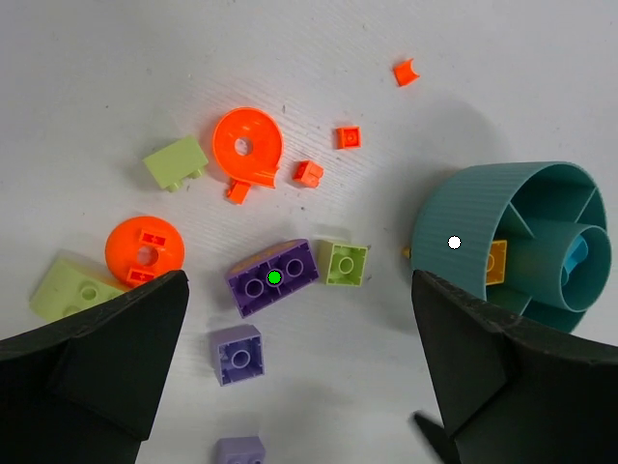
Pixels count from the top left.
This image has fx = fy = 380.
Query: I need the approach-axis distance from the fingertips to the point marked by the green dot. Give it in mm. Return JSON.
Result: {"value_mm": 66}
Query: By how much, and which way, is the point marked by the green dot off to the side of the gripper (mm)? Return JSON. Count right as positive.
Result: {"right_mm": -21}
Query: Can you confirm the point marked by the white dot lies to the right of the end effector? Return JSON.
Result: {"value": true}
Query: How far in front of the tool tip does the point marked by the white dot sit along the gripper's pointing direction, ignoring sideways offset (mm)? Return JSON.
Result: {"value_mm": 86}
